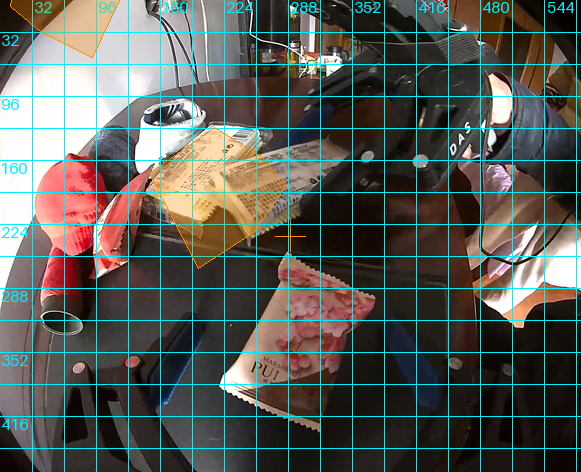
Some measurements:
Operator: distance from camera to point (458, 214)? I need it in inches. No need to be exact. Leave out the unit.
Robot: 6
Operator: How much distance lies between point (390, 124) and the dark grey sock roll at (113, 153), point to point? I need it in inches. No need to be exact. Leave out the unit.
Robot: 8
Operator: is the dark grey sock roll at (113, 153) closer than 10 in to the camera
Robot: yes
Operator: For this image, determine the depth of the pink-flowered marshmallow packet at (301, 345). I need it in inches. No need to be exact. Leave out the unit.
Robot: 4
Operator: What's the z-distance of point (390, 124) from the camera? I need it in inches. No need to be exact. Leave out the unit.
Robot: 4
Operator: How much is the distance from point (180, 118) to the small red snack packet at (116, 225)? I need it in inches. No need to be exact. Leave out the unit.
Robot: 5
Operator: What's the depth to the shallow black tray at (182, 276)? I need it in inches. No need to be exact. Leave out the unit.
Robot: 5
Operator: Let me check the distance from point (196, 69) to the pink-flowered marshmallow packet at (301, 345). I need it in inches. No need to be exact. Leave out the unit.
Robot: 32
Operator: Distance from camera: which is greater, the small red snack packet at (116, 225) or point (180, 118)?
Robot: point (180, 118)
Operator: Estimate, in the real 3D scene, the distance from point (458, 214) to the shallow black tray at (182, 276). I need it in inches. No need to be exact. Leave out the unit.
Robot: 9
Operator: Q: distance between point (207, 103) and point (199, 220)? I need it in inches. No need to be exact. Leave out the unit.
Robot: 9
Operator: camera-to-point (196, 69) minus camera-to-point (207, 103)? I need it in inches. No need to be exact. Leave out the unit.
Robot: 9
